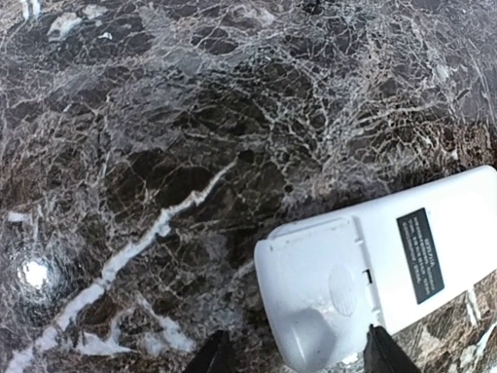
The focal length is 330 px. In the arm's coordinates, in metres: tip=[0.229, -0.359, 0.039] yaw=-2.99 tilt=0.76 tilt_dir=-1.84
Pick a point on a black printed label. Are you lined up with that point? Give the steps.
Black printed label: pixel (413, 226)
Going straight down, the gripper lands at: (290, 337)
Offset right in the image ≈ 0.053 m
Offset up in the image ≈ 0.037 m
Image right, in the arm's axes = (cos(yaw), sin(yaw)) = (cos(-2.99), sin(-2.99)) = (-0.989, -0.151)
Image up, in the arm's axes = (-sin(yaw), cos(yaw)) = (0.151, -0.989)
Move = offset right * image right + offset up * image up = 0.053 * (-0.989, -0.151) + 0.037 * (0.151, -0.989) = (-0.047, -0.045) m
Target = tip + move = (0.229, -0.359) + (-0.047, -0.045) = (0.182, -0.404) m
Length of the move = sqrt((-0.047)^2 + (-0.045)^2) = 0.065 m
Lined up (within 0.02 m)? 0.065 >= 0.02, so no
